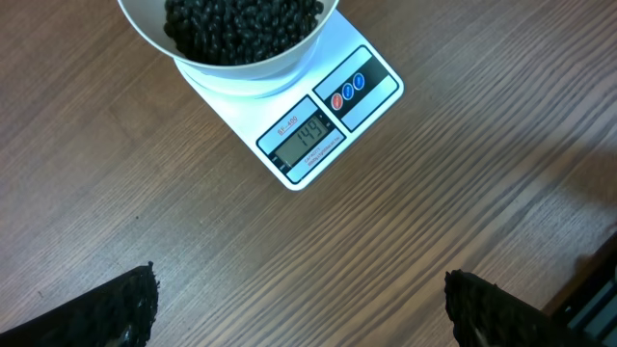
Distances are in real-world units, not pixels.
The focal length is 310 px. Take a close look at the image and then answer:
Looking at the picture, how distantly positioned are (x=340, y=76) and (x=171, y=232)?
8.74 inches

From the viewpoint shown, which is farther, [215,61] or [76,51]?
[76,51]

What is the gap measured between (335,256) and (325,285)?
1.15 inches

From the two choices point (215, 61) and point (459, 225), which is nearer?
point (215, 61)

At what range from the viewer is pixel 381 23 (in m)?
0.323

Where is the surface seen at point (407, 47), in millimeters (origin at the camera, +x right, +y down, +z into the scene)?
(100, -131, 322)

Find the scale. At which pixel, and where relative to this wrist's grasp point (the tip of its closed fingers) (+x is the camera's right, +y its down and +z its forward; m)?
[318,130], offset (0.009, -0.075, 0.199)

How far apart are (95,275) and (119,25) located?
251 mm

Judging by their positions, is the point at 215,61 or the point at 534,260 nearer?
the point at 215,61

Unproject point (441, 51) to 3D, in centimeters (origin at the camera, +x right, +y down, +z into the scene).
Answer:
(13.6, -12.8, 32.3)

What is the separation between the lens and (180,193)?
30.6cm

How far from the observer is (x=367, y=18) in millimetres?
323

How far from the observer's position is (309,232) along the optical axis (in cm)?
30.7

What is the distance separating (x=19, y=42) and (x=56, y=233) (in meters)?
0.197

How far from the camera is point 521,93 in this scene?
32.1 centimetres

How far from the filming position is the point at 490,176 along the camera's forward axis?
1.032 feet

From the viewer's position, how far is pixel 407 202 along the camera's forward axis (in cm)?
31.1

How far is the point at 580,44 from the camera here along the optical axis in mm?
326
